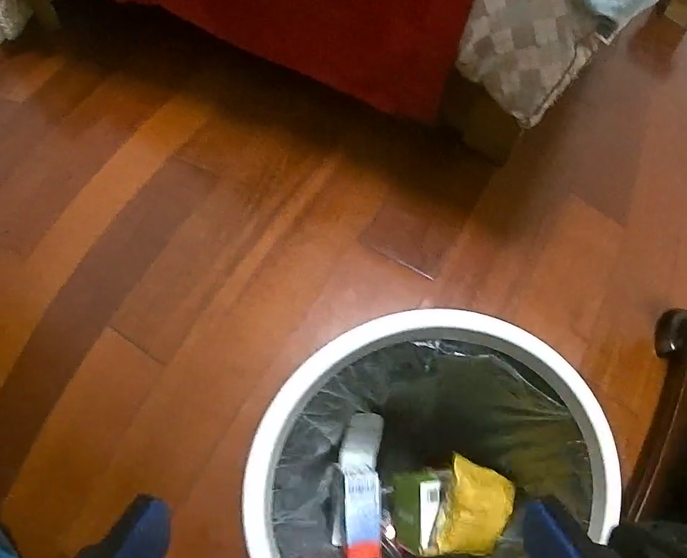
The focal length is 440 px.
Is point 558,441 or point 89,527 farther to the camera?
point 89,527

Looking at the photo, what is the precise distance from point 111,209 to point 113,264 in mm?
112

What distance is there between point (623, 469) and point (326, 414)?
0.46 metres

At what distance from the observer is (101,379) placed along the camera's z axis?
1.722 ft

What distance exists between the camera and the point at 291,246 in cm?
61.3

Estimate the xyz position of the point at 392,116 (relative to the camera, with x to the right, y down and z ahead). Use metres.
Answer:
(0.083, -0.290, 0.734)

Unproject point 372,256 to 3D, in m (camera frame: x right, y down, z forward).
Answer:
(0.040, -0.032, 0.607)

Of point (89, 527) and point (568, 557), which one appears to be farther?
point (89, 527)

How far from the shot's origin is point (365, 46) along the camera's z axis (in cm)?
54.8

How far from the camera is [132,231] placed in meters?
0.63

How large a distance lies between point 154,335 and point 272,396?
0.19 meters

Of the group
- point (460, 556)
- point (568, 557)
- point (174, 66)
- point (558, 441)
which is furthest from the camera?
point (174, 66)

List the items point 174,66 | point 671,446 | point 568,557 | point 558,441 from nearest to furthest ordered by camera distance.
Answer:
point 568,557
point 558,441
point 671,446
point 174,66

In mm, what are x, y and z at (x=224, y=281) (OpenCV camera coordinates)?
(-162, 1, 589)

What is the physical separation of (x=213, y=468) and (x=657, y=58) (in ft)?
5.09

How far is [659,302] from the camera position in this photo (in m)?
0.59

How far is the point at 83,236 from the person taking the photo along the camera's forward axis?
0.63 metres

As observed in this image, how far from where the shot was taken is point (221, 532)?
442mm

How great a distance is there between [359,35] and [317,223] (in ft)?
0.92

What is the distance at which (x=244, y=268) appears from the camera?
23.58 inches

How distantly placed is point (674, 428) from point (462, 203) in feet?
1.46

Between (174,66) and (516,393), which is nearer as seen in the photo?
(516,393)

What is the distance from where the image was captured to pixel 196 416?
506mm
